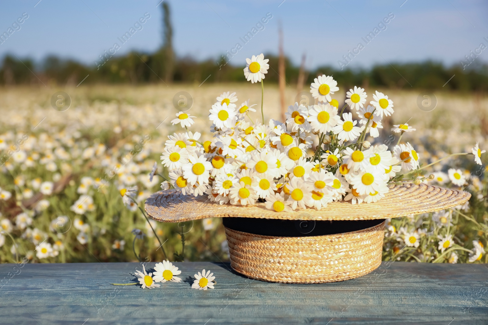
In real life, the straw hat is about 39.4 centimetres long.
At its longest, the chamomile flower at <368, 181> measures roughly 4.3 centimetres.
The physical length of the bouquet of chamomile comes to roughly 39.6 centimetres.
